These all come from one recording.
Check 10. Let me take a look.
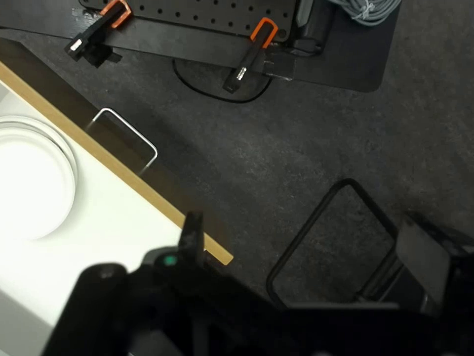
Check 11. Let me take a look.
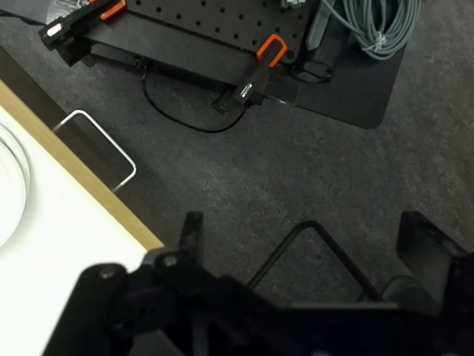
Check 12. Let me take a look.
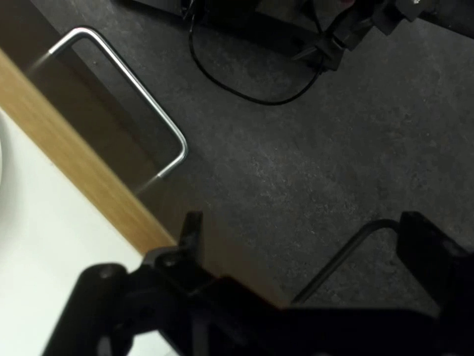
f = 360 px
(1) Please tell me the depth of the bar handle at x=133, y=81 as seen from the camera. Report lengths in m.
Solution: approx. 0.22 m
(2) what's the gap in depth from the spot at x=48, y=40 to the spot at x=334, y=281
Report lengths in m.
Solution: approx. 0.84 m
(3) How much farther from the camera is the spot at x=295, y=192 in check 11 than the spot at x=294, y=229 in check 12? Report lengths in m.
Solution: 0.25 m
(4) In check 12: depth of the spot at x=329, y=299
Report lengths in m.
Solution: approx. 1.08 m
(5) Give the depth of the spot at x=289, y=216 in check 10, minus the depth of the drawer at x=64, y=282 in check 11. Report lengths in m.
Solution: 0.83 m
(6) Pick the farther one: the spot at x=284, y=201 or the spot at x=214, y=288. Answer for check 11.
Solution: the spot at x=284, y=201
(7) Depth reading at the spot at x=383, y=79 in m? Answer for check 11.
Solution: approx. 0.52 m
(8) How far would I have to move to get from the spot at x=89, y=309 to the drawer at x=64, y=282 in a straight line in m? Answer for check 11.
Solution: approx. 0.47 m
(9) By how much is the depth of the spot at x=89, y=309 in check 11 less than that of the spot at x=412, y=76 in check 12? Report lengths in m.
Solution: 0.88 m
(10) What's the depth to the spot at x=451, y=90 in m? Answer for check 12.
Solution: approx. 1.00 m
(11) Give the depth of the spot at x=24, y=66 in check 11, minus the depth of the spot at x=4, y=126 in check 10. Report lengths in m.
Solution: 0.51 m
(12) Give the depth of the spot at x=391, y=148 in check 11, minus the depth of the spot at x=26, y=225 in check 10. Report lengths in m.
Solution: 0.75 m
